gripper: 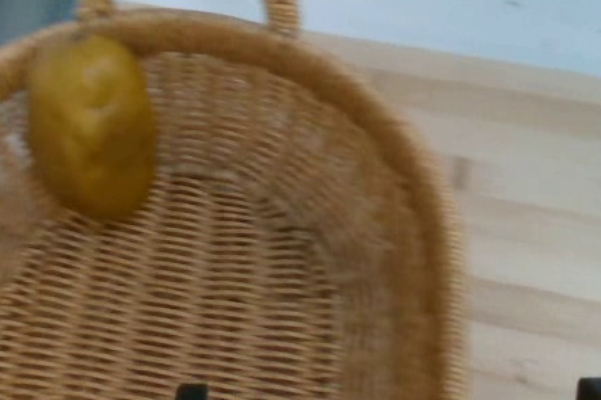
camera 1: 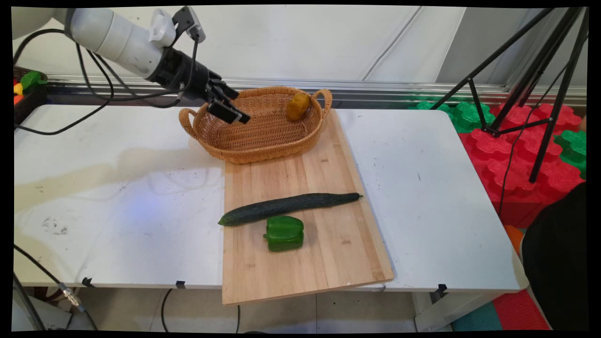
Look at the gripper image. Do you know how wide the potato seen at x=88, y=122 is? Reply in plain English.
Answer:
Side to side, the width of the potato seen at x=88, y=122 is about 2.4 in.
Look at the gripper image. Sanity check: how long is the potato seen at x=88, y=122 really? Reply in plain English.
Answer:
End to end, the potato seen at x=88, y=122 spans about 3.4 in.
